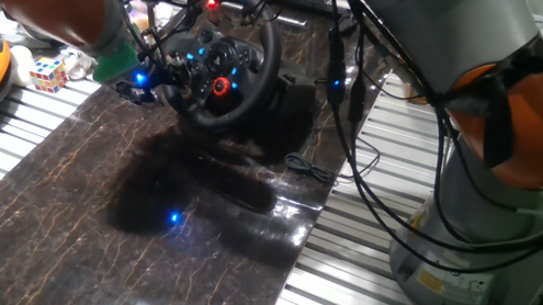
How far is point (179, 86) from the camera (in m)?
0.97
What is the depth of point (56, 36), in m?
0.70
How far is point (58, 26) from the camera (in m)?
0.68
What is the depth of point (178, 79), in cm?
96.7
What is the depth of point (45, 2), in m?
0.63
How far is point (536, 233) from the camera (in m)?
0.64
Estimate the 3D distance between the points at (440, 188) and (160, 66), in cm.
50.9
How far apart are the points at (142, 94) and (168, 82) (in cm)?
7.3
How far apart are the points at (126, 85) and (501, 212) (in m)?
0.65
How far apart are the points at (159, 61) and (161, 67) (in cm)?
1.4
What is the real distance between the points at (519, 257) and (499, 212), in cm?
6.5
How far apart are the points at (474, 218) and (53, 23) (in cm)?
60.4
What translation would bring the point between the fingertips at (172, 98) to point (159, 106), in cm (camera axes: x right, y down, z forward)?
-2.6, 1.8, -0.4
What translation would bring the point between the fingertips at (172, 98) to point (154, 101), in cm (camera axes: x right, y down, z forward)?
-3.3, 1.1, -2.7
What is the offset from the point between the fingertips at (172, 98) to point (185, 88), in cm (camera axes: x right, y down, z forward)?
3.0, -1.5, -3.0
